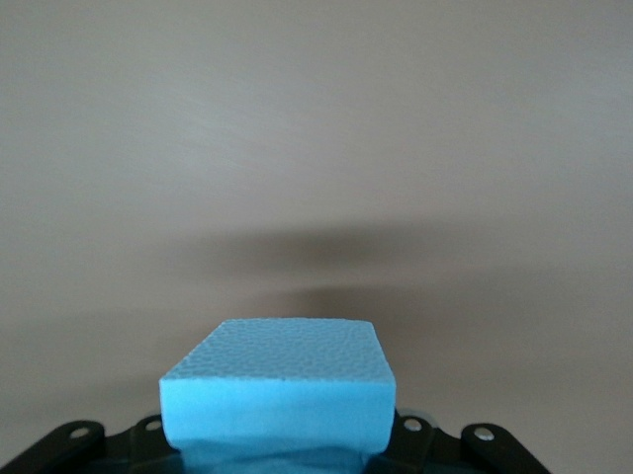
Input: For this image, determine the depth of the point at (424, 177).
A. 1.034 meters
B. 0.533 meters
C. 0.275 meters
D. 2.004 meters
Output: C
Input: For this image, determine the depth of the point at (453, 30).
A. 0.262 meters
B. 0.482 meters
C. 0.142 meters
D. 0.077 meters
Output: A
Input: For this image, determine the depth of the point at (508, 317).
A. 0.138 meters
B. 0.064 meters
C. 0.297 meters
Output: C
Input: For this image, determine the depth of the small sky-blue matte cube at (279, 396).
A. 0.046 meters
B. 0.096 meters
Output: B
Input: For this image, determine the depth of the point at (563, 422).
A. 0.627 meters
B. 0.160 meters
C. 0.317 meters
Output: C
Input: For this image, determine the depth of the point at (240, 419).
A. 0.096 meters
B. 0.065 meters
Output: A
